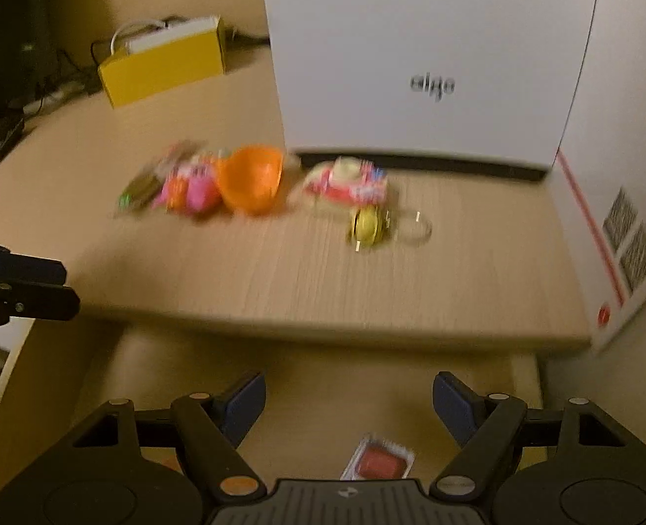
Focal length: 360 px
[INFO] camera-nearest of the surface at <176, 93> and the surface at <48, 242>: the surface at <48, 242>
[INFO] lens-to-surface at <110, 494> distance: 45 mm
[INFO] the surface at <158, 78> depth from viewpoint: 483 mm
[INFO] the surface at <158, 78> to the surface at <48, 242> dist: 332 mm
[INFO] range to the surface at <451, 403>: 101 mm
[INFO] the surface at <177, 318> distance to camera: 223 mm
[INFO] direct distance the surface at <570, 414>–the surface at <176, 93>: 588 mm
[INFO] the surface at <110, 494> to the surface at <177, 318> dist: 188 mm
